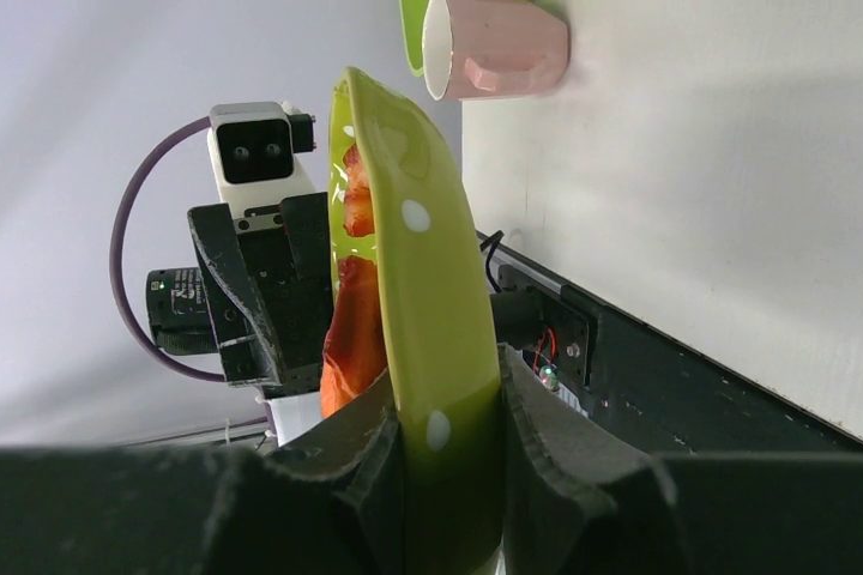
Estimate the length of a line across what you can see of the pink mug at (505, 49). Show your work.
Real size ≈ 12.7 cm
Opposite edges: (422, 49), (568, 49)
Apparent size = 568 − 422 = 146 px
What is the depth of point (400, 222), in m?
0.108
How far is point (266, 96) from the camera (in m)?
0.663
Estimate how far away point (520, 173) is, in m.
0.561
